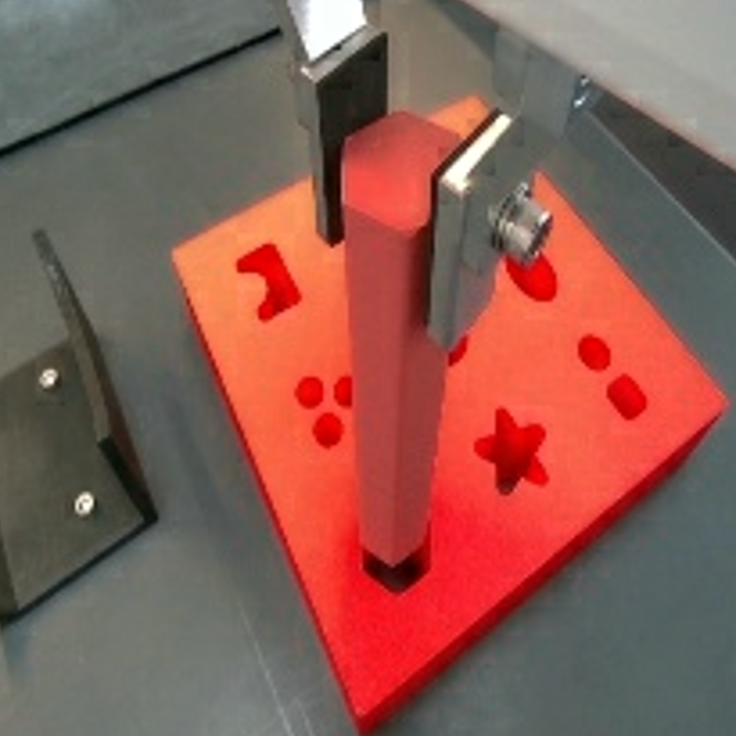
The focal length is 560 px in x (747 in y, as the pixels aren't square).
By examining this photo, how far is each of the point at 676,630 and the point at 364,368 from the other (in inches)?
9.07

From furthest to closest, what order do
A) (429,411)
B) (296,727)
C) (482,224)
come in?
(296,727)
(429,411)
(482,224)

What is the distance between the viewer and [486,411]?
289 mm

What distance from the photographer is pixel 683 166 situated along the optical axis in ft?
1.348

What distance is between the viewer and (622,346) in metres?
0.307

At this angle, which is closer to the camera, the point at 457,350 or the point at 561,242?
the point at 457,350

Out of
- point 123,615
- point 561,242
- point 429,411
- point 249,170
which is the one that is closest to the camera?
point 429,411

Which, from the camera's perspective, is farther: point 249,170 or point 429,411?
point 249,170

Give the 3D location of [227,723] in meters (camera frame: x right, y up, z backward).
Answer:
(-0.068, -0.130, -0.270)

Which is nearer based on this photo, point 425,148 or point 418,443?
point 425,148

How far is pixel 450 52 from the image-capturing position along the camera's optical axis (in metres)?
0.508

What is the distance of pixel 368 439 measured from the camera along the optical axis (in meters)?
0.187

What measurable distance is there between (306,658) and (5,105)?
40.1 centimetres

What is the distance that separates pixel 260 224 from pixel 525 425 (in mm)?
182

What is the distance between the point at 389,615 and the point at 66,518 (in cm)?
18.8

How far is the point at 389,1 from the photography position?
0.541 metres

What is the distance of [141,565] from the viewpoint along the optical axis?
11.96 inches

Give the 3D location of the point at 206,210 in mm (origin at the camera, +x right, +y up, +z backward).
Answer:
(-121, 89, -420)

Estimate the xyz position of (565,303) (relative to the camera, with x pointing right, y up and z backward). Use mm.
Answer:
(113, 28, -320)

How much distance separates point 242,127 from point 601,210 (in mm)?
288

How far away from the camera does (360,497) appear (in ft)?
0.713

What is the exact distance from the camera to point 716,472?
33.0 cm

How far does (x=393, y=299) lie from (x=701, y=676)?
252mm
